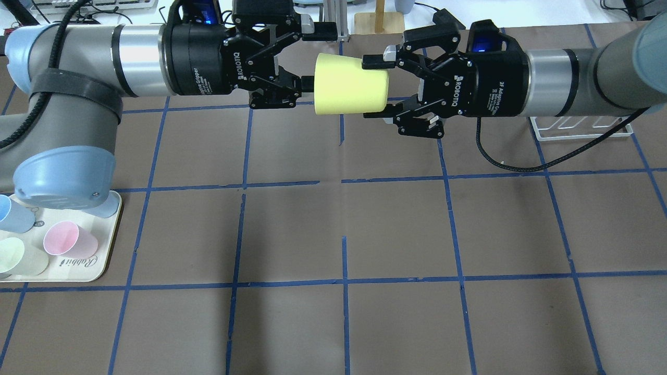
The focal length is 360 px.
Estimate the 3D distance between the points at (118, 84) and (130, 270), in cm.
58.8
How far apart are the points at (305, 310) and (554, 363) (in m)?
0.497
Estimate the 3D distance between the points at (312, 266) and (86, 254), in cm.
51.1
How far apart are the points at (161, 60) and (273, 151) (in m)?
0.570
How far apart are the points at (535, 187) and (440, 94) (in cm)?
55.3
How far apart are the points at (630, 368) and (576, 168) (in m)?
0.426
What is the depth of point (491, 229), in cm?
81.4
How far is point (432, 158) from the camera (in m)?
0.899
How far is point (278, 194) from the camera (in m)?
0.875
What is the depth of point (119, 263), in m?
0.829
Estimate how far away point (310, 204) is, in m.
0.864
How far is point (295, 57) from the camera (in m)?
1.053
